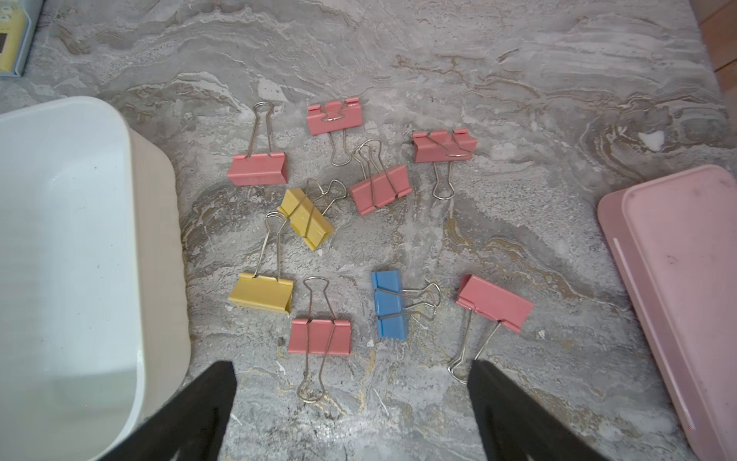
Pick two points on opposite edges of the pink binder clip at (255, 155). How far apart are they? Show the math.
Actual size ≈ 7.9 cm
Edge pixels: (253, 106), (257, 184)
Size in pixels = √((257 − 253)² + (184 − 106)²) = 78 px
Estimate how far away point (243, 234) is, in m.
0.244
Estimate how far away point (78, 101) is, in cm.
19.5
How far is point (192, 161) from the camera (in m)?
0.258
